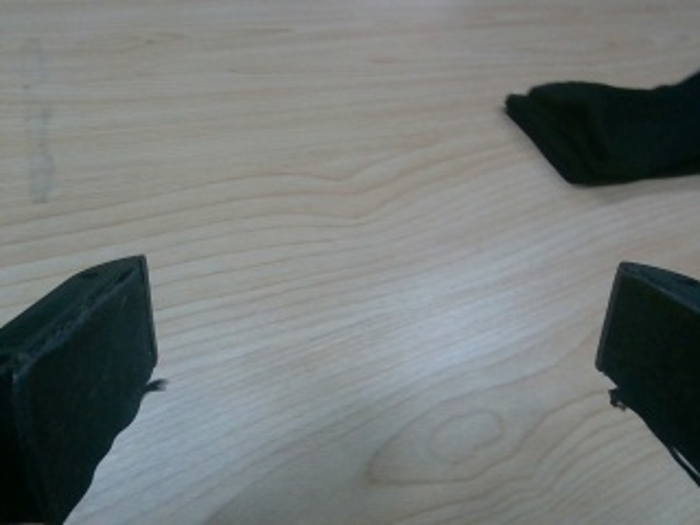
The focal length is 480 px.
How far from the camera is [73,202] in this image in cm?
17.7

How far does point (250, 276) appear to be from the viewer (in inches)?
6.47

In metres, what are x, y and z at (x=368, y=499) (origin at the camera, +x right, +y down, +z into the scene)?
(0.005, 0.060, 0.119)

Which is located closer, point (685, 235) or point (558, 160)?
point (685, 235)

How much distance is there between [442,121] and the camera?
10.17 inches

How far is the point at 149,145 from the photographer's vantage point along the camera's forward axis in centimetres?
20.7

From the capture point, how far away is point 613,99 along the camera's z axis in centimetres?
24.9

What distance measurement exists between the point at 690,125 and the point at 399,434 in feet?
0.793

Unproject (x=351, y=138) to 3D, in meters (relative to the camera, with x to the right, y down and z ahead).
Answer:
(0.000, -0.061, 0.234)

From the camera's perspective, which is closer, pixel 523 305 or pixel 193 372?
pixel 193 372

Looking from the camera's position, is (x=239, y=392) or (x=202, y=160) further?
(x=202, y=160)

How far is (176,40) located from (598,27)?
1.115 feet

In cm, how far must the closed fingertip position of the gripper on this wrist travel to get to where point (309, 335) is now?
4.6

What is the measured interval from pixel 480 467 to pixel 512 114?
0.205 metres

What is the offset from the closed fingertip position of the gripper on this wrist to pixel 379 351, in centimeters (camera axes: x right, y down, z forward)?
(0.3, 2.2, 3.8)

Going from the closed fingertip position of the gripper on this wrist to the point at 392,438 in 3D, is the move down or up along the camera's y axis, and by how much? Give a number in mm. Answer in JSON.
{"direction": "down", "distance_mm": 42}

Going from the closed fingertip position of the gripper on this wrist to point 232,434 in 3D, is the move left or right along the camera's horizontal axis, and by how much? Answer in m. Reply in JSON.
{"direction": "left", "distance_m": 0.037}

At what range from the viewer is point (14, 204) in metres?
0.172

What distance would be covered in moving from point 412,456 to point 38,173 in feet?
0.582

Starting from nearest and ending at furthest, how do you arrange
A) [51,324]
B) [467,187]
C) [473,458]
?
[51,324], [473,458], [467,187]

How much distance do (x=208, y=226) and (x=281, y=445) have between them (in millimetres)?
89

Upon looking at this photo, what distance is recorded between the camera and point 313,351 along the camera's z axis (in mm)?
147

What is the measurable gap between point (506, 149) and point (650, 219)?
7.4 cm

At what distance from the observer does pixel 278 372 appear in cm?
14.0

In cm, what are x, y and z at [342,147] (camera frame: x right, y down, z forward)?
(-0.4, -5.5, 22.8)

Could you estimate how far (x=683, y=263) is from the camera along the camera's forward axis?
202 millimetres

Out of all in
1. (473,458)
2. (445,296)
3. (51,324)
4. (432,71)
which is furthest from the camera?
(432,71)
